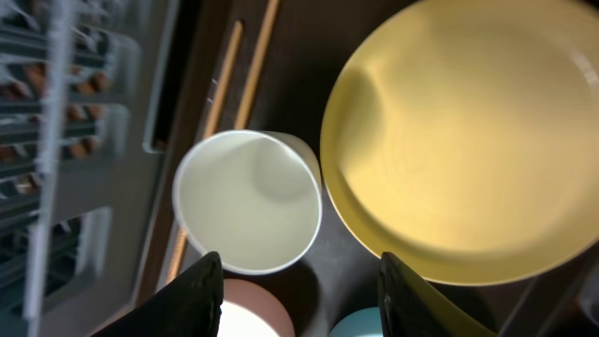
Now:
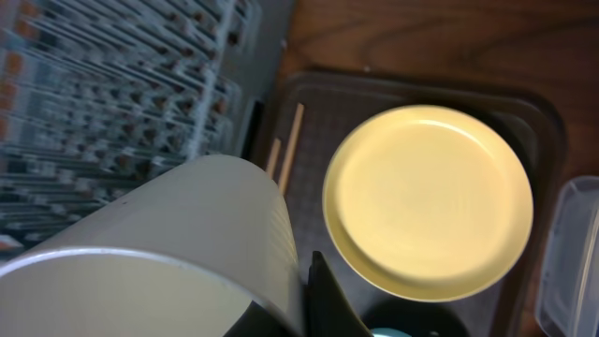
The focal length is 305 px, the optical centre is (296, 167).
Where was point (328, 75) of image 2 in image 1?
out of view
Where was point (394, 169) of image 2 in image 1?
[434, 94]
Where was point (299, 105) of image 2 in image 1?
out of view
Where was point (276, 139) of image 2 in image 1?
[237, 22]
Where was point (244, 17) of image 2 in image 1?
out of view
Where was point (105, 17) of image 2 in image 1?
out of view
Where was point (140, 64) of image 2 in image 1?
out of view
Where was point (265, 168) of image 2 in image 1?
[214, 74]
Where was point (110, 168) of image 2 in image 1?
out of view
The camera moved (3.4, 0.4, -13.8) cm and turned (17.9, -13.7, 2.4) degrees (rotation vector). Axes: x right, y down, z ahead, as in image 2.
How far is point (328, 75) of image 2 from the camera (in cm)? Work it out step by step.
Match in image 1: out of view, so can't triangulate
Estimated depth ~ 36.0 cm
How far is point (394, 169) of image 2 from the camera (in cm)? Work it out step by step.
Match in image 1: (434, 94)
Lens distortion: small
Corrected for the turn = (434, 94) rotated by (-17.9, 13.7, -2.4) degrees = (527, 179)
Parallax in x = 527 - 394 = 133 px
Pixels from centre = 527 - 296 = 231 px
Depth = (focal length * move right - pixels from centre * move ahead) / parallax = (305 * 3.4 - 231 * (-13.8)) / 133 = (1037 - (-3187.8)) / 133 = 4224.8 / 133 = 31.8 cm
